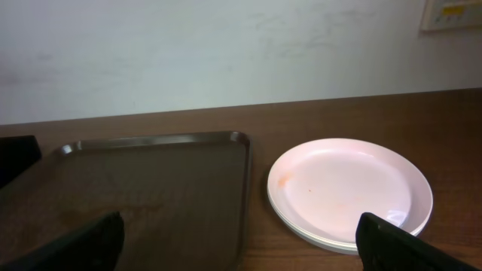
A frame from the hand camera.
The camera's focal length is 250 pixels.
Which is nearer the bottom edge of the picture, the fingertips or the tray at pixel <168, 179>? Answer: the fingertips
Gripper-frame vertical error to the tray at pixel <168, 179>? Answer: 6.3 inches down
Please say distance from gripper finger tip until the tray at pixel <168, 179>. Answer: 12.8 inches
